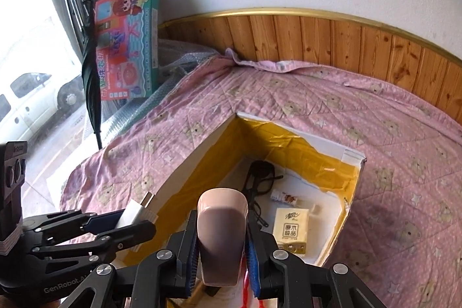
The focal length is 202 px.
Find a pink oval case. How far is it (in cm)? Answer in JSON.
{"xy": [221, 238], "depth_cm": 9.5}
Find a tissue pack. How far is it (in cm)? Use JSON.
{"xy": [291, 226], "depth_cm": 28.1}
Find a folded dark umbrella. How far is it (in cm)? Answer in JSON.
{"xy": [90, 55], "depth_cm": 57.6}
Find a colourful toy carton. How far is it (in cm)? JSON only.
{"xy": [127, 42], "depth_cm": 61.8}
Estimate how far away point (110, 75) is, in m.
0.690
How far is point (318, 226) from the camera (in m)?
0.290
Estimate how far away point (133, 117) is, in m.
0.634
